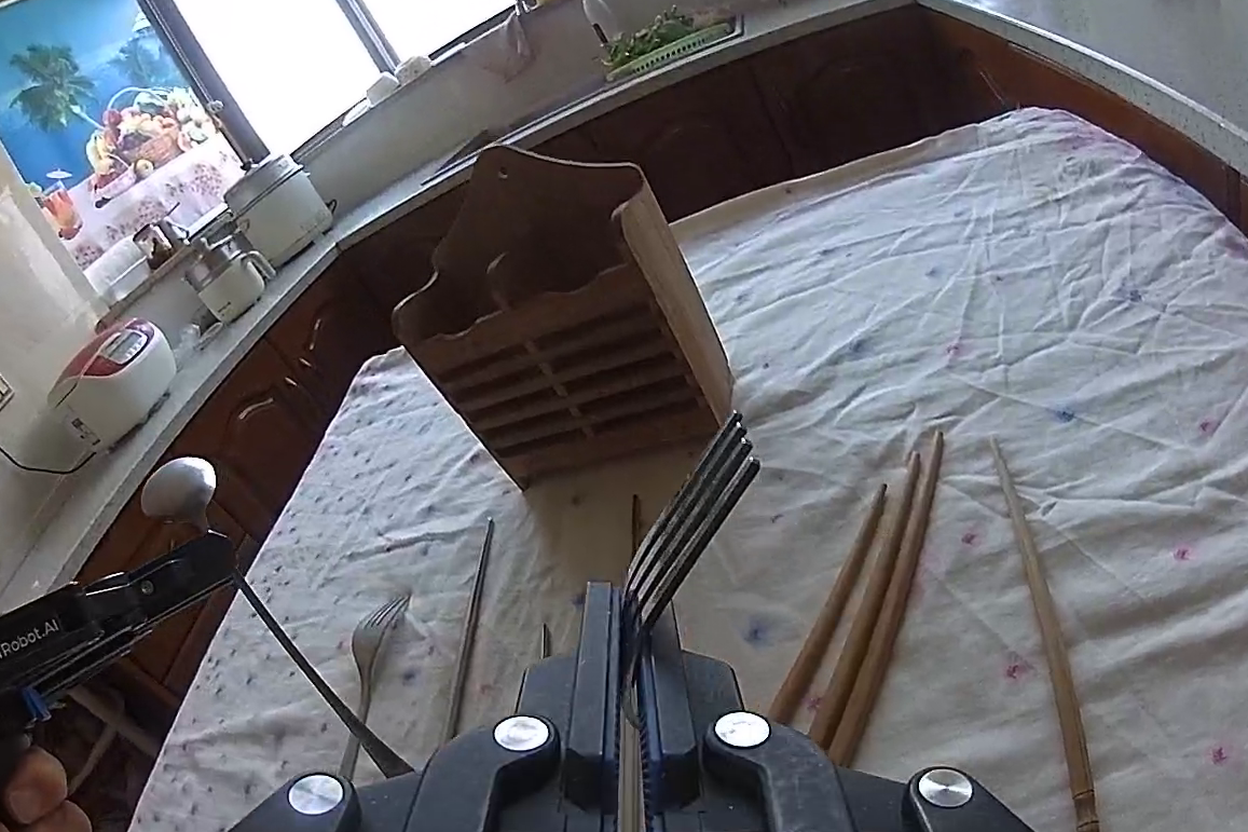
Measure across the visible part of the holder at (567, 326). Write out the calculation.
Actual span: about 19.0 cm
Edges: (476, 161), (616, 460)
Apparent span = sqrt((616 - 476)^2 + (460 - 161)^2) = 330 px
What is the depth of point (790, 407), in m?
0.355
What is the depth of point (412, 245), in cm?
149.2
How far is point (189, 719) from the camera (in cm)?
39.7
